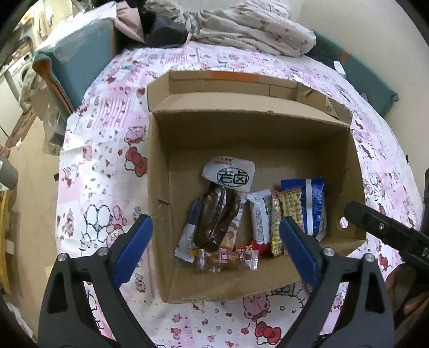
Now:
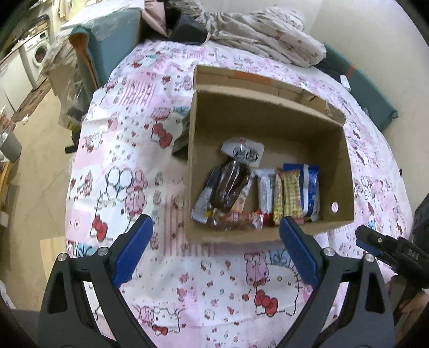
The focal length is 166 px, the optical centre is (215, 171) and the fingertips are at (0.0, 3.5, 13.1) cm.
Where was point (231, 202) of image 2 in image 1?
[219, 239]
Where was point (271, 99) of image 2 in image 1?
[257, 106]
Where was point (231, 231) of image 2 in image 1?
[221, 272]
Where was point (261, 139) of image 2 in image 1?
[252, 154]
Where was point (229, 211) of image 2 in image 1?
[217, 249]
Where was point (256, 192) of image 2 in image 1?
[250, 221]
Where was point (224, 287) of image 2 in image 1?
[221, 323]
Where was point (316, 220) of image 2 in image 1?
[323, 240]
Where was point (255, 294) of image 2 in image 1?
[255, 327]
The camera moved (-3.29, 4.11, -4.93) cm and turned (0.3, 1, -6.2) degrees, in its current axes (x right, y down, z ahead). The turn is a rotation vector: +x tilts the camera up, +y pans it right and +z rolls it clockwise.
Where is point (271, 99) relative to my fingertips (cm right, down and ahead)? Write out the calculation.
In image 1: (257, 106)
Lens distortion: too large to triangulate
Depth ~ 21.8 cm
Right of the camera ~ 8.3 cm
Down from the camera ~ -10.6 cm
From the fingertips = (right, down, depth) - fingertips = (8.3, -10.6, 21.8) - (0.0, 3.5, 13.1) = (8.3, -14.1, 8.7) cm
Would closing now pinch that exact spot? no
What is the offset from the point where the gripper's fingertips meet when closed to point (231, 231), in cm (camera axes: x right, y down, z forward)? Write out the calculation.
In image 1: (221, 272)
Lens distortion: too large to triangulate
Depth ~ 22.3 cm
Right of the camera ~ 2.3 cm
Down from the camera ~ 8.4 cm
From the fingertips = (right, down, depth) - fingertips = (2.3, 8.4, 22.3) - (0.0, 3.5, 13.1) = (2.3, 4.9, 9.2) cm
Would closing now pinch that exact spot? no
